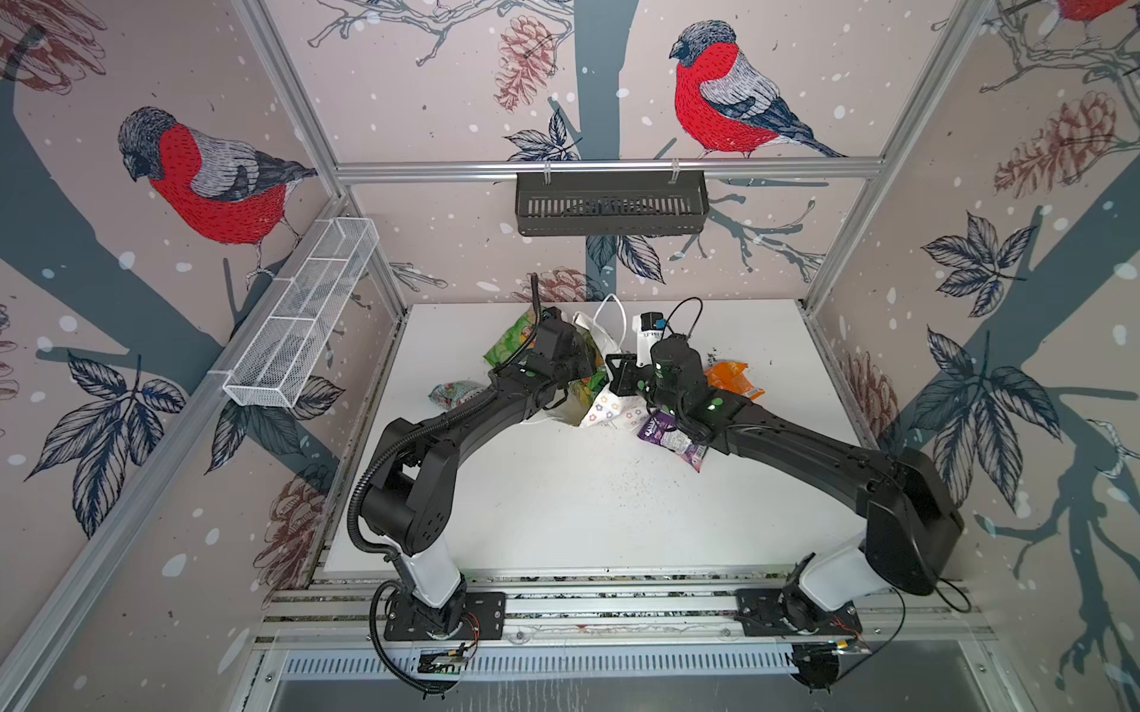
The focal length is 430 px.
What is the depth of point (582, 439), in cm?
96.5
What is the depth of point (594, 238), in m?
1.114
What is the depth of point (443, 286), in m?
1.218
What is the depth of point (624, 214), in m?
1.066
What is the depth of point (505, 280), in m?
1.214
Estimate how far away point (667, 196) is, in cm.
95.8
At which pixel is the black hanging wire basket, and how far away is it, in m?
(547, 206), 0.948 m
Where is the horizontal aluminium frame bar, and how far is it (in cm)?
(536, 167), 94.5 cm
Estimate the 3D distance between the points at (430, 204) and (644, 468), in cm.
78.6
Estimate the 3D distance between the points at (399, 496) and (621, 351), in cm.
44.4
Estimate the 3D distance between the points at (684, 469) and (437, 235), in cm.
81.6
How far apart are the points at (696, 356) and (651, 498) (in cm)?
40.4
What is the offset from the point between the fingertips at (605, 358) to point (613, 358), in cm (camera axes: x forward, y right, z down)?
-2.7, 1.3, -0.2
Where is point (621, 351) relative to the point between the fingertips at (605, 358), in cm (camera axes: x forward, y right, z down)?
-2.3, 2.7, -1.4
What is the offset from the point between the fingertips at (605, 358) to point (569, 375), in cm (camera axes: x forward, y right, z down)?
-3.1, -6.7, 3.0
